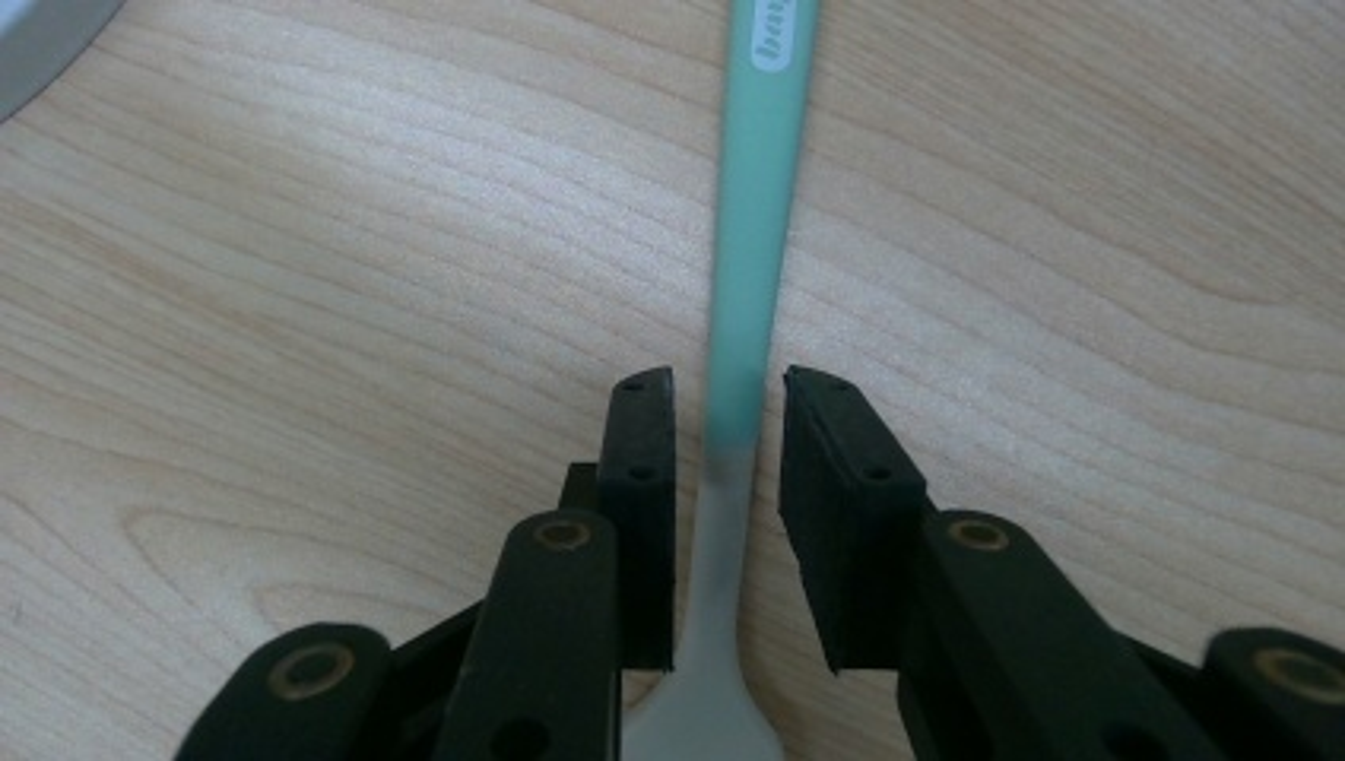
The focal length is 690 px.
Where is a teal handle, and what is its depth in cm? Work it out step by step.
Pixel: (750, 185)
Endpoints: (717, 219), (783, 227)
Apparent size = sqrt((783 - 717)^2 + (227 - 219)^2) = 66 px
Physical size ≈ 1.2 cm
Depth = focal length * physical size / apparent size = 690 * 1.2 / 66 = 12.5 cm
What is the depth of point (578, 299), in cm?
12.5
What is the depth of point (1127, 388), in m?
0.123
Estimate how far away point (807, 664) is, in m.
0.124
